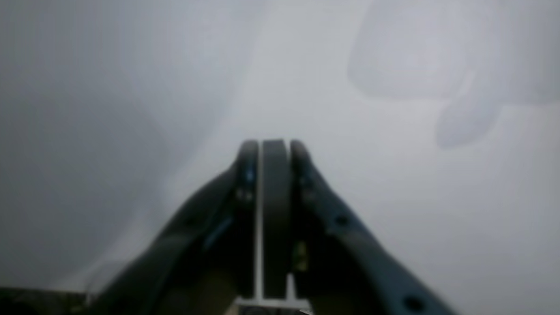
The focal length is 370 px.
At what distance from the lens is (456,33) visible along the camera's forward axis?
0.525 ft

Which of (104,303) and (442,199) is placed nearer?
(104,303)

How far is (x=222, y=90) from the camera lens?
0.559 feet

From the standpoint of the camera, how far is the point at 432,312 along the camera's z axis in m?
0.060

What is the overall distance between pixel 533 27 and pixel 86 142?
0.203 metres

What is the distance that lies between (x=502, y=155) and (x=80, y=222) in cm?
19.3

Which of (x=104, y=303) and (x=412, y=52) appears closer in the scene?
(x=104, y=303)

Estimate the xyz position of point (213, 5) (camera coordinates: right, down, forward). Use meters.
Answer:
(-0.030, -0.068, 0.172)

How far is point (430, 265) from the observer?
0.516 ft

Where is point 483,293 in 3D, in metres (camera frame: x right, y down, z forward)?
(0.086, 0.058, 0.154)

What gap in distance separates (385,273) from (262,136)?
10.7 cm

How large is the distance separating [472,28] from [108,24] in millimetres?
162

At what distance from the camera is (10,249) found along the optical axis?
0.180 meters

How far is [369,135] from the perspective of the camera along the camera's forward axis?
16.2 centimetres

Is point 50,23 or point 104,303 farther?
point 50,23

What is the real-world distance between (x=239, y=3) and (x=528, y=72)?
125 mm

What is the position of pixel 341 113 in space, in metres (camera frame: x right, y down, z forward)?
(0.026, -0.019, 0.164)

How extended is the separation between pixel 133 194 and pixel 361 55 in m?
0.122

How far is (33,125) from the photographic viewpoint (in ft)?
0.592

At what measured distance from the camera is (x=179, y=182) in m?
0.171

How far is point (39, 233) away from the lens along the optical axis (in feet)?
0.585
